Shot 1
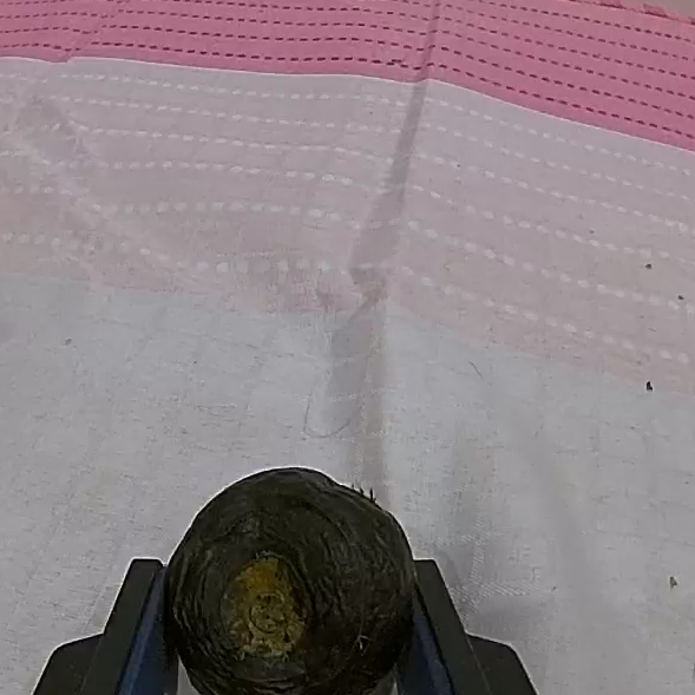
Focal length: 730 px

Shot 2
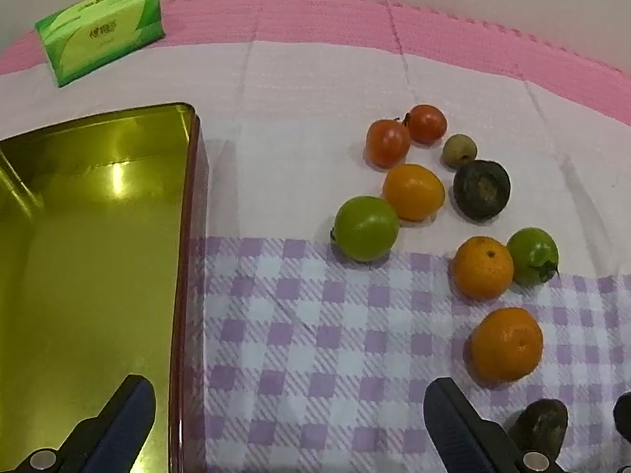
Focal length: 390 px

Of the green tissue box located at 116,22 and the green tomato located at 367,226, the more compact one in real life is the green tomato.
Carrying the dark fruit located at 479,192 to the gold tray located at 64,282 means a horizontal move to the left in the frame.
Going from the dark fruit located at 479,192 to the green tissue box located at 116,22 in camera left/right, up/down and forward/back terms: 303 mm to the left, 209 mm up and 87 mm forward.
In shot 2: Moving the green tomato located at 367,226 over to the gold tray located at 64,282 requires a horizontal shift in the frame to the left.
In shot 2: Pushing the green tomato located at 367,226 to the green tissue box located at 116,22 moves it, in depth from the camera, farther
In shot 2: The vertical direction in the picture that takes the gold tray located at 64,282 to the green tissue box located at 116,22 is up.
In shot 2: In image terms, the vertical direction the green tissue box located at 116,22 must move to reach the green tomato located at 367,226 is down.
